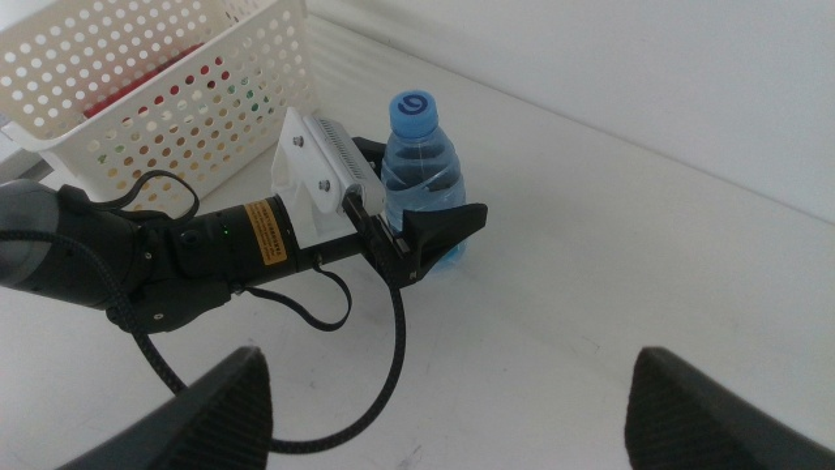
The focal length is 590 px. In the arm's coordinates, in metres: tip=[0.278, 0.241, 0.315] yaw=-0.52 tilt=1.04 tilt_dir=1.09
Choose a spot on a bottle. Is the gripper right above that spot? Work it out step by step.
Bottle: pixel (420, 165)
Going straight down, the gripper lands: below the image
Offset right in the image ≈ -0.018 m
Offset up in the image ≈ 0.240 m
Image right, in the arm's axes = (cos(yaw), sin(yaw)) = (cos(-0.52), sin(-0.52)) = (0.868, -0.497)
Image up, in the arm's axes = (-sin(yaw), cos(yaw)) = (0.497, 0.868)
Move = offset right × image right + offset up × image up = -0.018 × (0.868, -0.497) + 0.240 × (0.497, 0.868) = (0.104, 0.217) m
New position = tip + move = (0.278, 0.241) + (0.104, 0.217) = (0.382, 0.458) m
Distance to move = √(0.104² + 0.217²) = 0.241 m
Lined up (within 0.02 m)? 0.241 ≥ 0.02, so no
